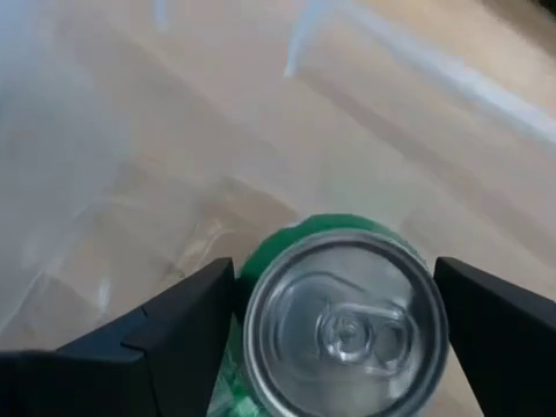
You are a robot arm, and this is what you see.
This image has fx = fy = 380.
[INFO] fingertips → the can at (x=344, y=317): 0.019 m
